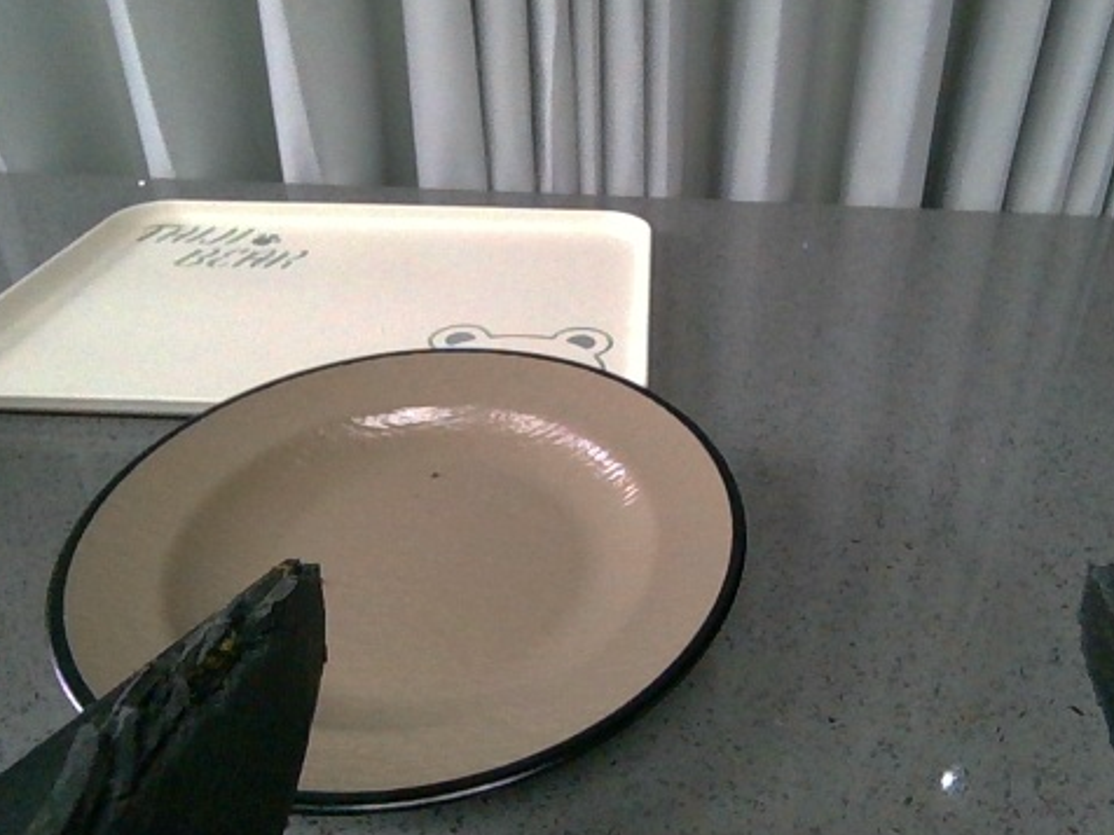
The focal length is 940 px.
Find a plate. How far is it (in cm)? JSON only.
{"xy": [422, 557], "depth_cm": 33.1}
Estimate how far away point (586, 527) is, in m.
0.34
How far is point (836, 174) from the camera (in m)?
0.72
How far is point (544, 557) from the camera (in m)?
0.33
